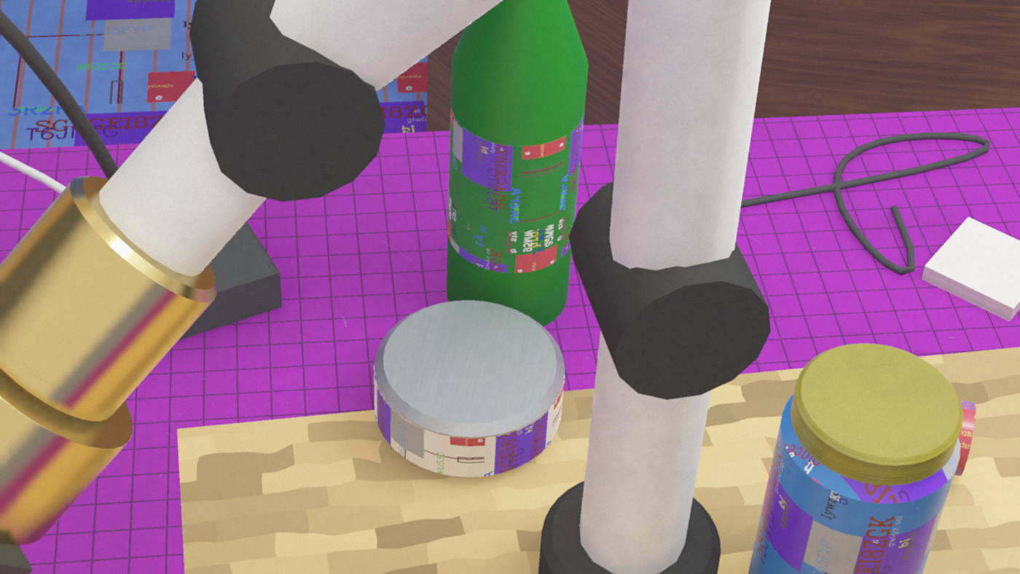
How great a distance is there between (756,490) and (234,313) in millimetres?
258

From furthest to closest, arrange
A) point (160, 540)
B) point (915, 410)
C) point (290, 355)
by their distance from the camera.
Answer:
point (290, 355)
point (160, 540)
point (915, 410)

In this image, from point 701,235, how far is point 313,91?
0.443 ft

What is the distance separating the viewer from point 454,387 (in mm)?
780

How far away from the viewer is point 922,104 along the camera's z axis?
7.282 feet

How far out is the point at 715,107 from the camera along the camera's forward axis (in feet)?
1.807

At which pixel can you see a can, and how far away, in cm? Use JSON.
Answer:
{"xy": [468, 389], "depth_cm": 78.0}

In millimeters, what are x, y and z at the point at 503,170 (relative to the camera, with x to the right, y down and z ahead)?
(-3, -52, 788)

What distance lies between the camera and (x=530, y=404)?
2.541ft

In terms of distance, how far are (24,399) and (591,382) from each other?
0.320 m

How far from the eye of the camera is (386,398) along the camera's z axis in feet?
2.554

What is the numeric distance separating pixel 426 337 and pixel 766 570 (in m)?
0.188

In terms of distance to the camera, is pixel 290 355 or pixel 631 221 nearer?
pixel 631 221

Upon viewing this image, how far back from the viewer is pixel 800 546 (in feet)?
2.252

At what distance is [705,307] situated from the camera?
59.7 cm

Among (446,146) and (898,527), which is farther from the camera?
(446,146)

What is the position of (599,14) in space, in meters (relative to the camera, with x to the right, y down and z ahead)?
(0.097, -0.293, 1.921)

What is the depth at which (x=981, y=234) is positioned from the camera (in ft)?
2.990
